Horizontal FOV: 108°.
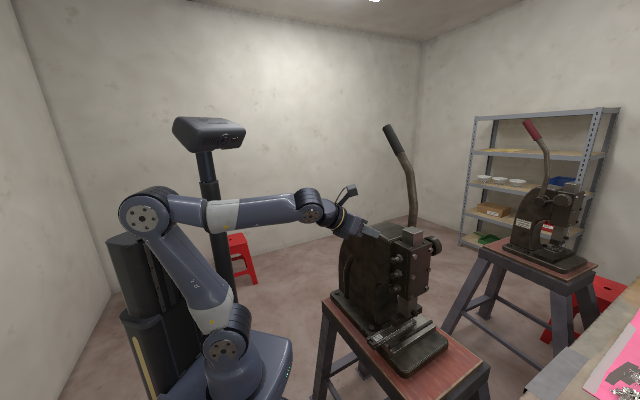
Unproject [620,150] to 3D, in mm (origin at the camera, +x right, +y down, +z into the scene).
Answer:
(2439, -402, 1907)

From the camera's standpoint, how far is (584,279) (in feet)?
3.630

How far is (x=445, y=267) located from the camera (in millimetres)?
2451

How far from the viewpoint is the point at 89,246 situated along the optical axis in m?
2.025

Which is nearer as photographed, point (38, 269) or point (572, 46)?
point (38, 269)

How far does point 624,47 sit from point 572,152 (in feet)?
2.654

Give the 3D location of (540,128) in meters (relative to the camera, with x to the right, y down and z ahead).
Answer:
(2.178, -0.706, 2.321)

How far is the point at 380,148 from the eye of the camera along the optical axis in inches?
133.04

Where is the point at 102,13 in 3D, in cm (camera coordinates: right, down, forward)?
(-167.8, -143.9, 181.3)

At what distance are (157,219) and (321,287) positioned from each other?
195.4cm

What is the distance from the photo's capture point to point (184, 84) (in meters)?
2.152

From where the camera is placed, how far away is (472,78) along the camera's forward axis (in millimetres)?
2789

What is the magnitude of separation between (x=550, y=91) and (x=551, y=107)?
0.485ft

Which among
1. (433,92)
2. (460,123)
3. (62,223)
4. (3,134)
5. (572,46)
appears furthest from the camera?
(433,92)

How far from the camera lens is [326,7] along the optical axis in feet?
7.364

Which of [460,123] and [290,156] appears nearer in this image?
[290,156]

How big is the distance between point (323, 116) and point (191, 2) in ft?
5.189

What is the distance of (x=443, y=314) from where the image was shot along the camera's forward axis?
72.52 inches

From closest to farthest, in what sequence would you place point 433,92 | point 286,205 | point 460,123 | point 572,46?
point 286,205, point 572,46, point 460,123, point 433,92

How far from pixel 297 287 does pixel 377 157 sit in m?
2.124

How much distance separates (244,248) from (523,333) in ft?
7.422

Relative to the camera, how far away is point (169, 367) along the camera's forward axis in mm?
656

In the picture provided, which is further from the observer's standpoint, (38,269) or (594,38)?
(594,38)
